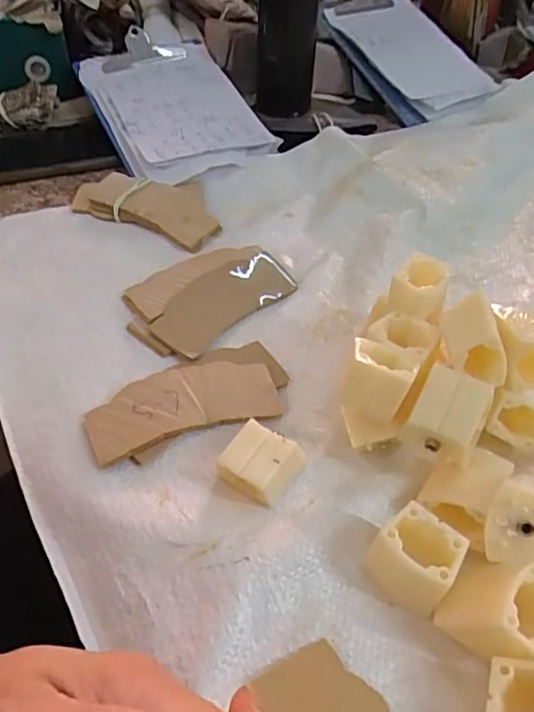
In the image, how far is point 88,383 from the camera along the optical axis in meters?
0.338

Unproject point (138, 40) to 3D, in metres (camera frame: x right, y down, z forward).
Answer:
(-0.137, -0.337, 0.582)

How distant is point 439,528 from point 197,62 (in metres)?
0.548

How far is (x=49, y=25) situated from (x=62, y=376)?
1.375 ft

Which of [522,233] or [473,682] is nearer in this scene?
[473,682]

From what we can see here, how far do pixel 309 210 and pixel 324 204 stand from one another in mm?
15

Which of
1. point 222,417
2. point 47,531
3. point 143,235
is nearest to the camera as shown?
point 47,531

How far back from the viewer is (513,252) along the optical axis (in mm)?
460

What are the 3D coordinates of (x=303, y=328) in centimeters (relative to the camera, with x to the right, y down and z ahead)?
(2.5, -1.9, 38.3)

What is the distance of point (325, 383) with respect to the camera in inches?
13.75

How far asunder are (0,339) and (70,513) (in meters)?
0.137

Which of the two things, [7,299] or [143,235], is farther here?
[143,235]

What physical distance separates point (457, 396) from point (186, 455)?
0.494ft

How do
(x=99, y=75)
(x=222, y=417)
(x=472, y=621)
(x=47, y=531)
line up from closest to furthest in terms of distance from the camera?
(x=472, y=621), (x=47, y=531), (x=222, y=417), (x=99, y=75)

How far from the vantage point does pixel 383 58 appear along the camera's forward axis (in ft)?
2.233

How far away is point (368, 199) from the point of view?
18.54 inches

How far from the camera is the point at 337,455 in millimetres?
317

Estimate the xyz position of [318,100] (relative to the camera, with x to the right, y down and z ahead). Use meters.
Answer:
(0.064, -0.315, 0.671)

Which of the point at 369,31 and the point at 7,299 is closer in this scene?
the point at 7,299

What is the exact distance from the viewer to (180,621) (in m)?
0.252

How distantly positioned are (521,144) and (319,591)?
20.52 inches

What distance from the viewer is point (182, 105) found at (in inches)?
21.84

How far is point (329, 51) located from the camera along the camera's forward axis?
678 millimetres
